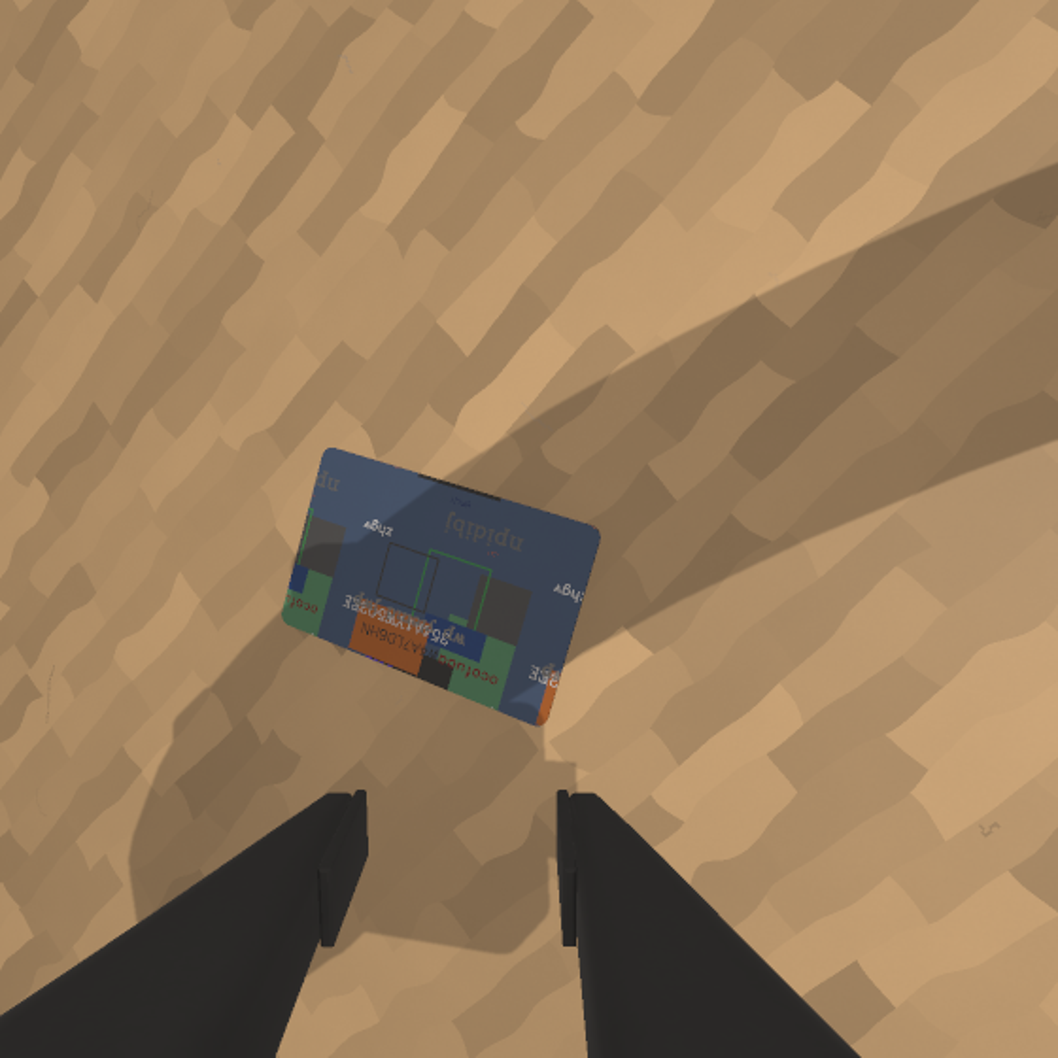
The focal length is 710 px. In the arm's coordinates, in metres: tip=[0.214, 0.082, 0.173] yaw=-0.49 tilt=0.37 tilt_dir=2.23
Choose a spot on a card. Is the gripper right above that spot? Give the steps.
Card: pixel (441, 582)
Spot straight below the gripper: (585, 711)
Error right in the picture ~ -0.041 m
Error up in the picture ~ 0.032 m
Picture right, in the arm's axes = (cos(yaw), sin(yaw)) = (cos(-0.49), sin(-0.49)) = (0.882, -0.471)
Picture up, in the arm's axes = (-sin(yaw), cos(yaw)) = (0.471, 0.882)
Move = error right * picture right + error up * picture up = -0.041 * (0.882, -0.471) + 0.032 * (0.471, 0.882) = (-0.021, 0.048) m
New position = tip + move = (0.214, 0.082) + (-0.021, 0.048) = (0.193, 0.130) m
Length of the move = sqrt((-0.021)**2 + 0.048**2) = 0.052 m
Lined up (within 0.02 m)? 0.052 >= 0.02, so no
